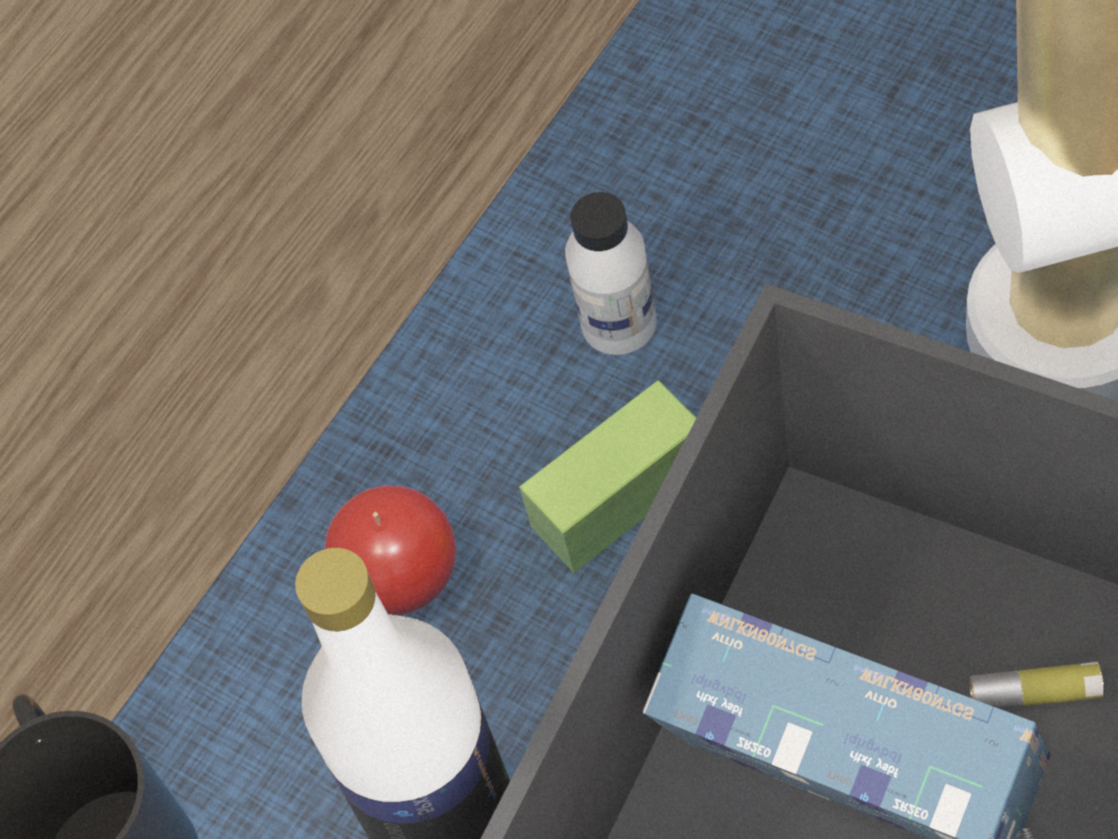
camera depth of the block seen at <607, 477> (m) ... 1.27
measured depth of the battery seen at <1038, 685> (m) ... 1.21
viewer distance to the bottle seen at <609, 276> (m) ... 1.30
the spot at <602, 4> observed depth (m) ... 2.64
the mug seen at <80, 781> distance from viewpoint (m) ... 1.24
